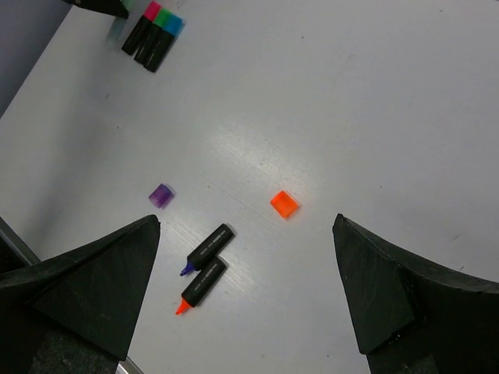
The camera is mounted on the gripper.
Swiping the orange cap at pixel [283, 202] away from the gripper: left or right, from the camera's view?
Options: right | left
right
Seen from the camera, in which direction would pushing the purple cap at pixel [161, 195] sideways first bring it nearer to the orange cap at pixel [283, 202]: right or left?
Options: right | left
right
